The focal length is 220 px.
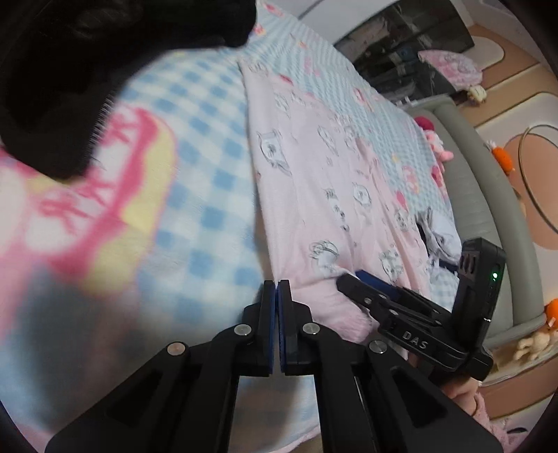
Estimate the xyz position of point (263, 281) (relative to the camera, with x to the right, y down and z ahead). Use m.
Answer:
(-0.007, 0.031, 0.131)

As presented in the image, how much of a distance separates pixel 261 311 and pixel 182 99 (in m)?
0.160

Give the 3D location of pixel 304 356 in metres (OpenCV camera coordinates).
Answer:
(0.011, 0.046, 0.068)

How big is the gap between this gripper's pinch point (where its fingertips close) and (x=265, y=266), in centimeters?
1.3

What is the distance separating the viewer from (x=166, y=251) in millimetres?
100

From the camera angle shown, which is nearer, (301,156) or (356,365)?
(356,365)

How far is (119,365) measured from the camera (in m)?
0.064

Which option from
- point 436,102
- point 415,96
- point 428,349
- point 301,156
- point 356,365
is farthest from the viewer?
point 415,96

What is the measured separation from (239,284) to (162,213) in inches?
2.33

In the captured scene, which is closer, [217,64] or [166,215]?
[166,215]

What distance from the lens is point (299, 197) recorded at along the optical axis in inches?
6.27

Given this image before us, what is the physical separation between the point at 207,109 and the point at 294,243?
0.418ft

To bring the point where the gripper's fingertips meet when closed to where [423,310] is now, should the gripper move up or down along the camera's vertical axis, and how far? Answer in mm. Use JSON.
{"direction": "down", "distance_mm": 35}

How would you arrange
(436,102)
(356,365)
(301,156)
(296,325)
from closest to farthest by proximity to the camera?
(356,365) < (296,325) < (301,156) < (436,102)

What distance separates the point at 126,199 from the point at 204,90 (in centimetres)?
12.8

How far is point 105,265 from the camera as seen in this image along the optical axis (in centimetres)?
7.4

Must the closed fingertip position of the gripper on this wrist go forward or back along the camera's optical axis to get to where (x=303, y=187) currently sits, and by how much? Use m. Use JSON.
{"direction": "forward", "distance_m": 0.036}

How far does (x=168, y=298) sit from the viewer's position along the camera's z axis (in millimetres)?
92

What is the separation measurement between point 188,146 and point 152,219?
2.25 inches

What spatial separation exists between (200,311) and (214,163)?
9.5 centimetres

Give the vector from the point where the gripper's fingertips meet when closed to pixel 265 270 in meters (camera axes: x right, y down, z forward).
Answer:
(-0.005, -0.010, 0.003)

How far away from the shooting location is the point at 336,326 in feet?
0.435

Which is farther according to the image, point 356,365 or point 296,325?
point 296,325

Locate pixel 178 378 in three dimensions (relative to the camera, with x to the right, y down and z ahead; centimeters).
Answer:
(-3.1, 4.7, 5.1)

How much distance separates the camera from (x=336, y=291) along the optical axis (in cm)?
14.8

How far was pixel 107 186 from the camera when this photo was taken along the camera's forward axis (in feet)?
0.269

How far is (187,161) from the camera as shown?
12.2 centimetres
